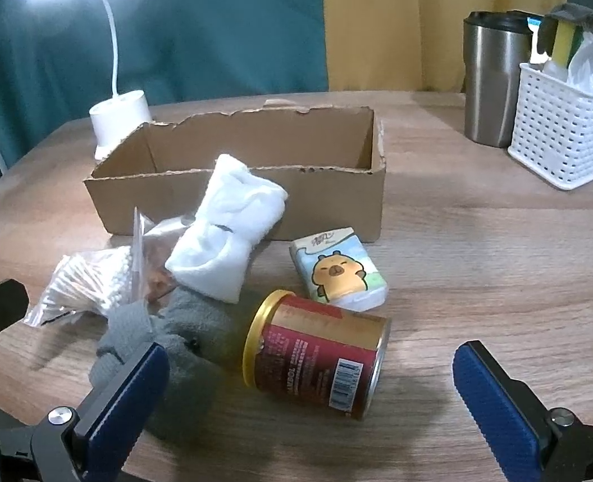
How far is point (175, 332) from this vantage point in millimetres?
169

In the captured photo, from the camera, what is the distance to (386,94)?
0.532m

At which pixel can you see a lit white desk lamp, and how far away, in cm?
(119, 115), 43.5 cm

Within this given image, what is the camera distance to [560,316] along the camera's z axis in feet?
0.613

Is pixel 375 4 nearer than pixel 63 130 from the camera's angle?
Yes

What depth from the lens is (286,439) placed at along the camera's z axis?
0.161 meters

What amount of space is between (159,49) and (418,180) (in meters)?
0.509

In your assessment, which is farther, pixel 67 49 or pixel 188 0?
pixel 67 49

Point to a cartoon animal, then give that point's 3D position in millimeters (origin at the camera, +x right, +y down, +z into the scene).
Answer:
(338, 270), at (26, 19, 217)

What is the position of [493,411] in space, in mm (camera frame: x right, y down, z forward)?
(52, 46, 73)

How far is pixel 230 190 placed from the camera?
0.208m

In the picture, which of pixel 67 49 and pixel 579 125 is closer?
pixel 579 125

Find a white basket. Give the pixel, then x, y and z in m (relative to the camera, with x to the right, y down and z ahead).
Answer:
(560, 133), at (0.263, -0.109, 0.260)

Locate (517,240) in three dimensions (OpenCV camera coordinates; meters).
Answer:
(0.185, -0.001, 0.248)

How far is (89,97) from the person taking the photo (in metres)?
0.602

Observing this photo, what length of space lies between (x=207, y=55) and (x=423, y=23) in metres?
0.368

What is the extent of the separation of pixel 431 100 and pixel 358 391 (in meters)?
0.505

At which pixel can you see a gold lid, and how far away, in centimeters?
(263,335), 15.4 centimeters

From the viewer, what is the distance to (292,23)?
48.1 centimetres

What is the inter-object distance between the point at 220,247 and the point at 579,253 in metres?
0.288

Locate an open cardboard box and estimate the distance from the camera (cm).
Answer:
(259, 144), 34.7 cm

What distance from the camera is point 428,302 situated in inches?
8.54

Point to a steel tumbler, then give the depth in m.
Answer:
(493, 81), 0.315 m
